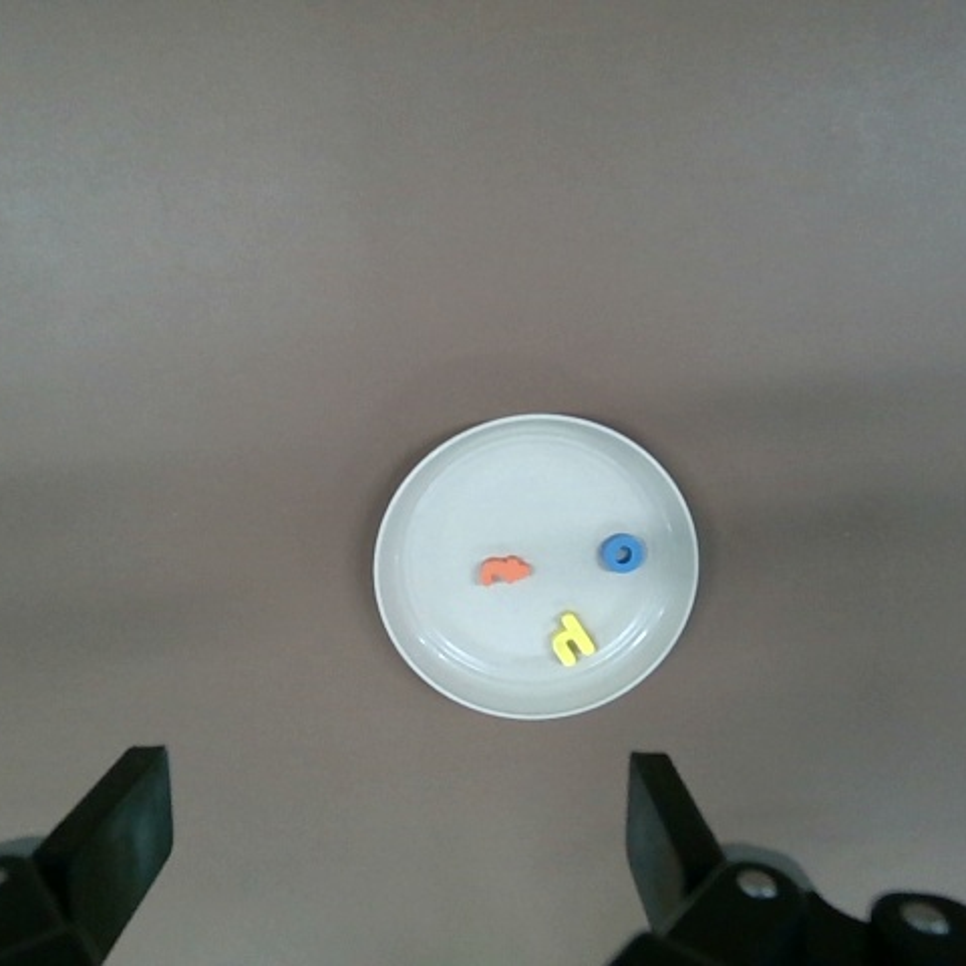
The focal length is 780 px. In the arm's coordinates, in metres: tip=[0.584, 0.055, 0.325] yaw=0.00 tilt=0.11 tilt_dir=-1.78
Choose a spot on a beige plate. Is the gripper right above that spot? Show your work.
Beige plate: at (435, 606)
Where the gripper would land: (446, 468)
Offset right in the image: about -0.008 m
Offset up in the image: about -0.092 m
Image right, in the arm's axes = (cos(yaw), sin(yaw)) = (cos(0.00), sin(0.00)) = (1.000, 0.000)
Image up, in the arm's axes = (-sin(yaw), cos(yaw)) = (0.000, 1.000)
Move = offset right * image right + offset up * image up = -0.008 * (1.000, 0.000) + (-0.092) * (0.000, 1.000) = (-0.008, -0.092) m
New position = tip + move = (0.584, 0.055) + (-0.008, -0.092) = (0.576, -0.037) m
Length of the move = sqrt((-0.008)^2 + (-0.092)^2) = 0.092 m
Lined up (within 0.02 m)? 0.092 >= 0.02, so no
